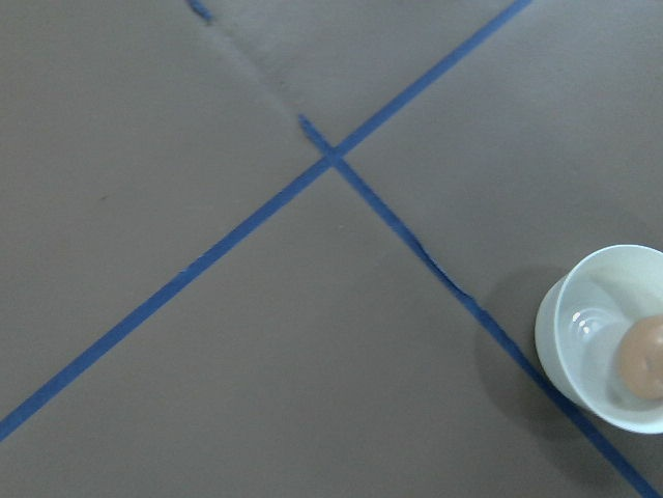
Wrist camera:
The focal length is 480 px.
Along the viewing direction, how far away is pixel <473, 149>?
Answer: 38 centimeters
Estimate, in the real 3D scene, the distance from pixel <388, 365> to pixel <473, 149>.
Answer: 18 centimeters
the depth at pixel <269, 384>?
Answer: 32 centimeters
Please report how much more distance separates the camera from pixel <320, 78> than from pixel <42, 434>.
Answer: 8 centimeters
Give the depth of pixel <388, 365> relative to the camera.
Answer: 33 centimeters
